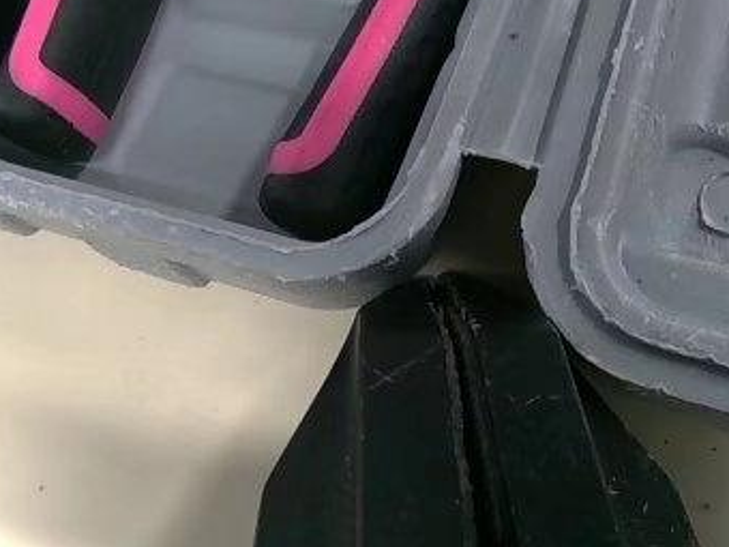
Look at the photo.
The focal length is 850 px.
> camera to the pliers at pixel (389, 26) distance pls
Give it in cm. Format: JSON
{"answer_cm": 9}
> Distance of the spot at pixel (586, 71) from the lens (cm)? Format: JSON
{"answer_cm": 8}
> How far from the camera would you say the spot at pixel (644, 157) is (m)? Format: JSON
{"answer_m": 0.08}
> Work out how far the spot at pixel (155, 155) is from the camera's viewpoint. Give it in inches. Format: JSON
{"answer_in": 4}
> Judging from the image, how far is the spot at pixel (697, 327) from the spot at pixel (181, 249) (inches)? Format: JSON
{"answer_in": 2}
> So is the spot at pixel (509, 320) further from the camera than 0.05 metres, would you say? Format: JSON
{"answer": true}
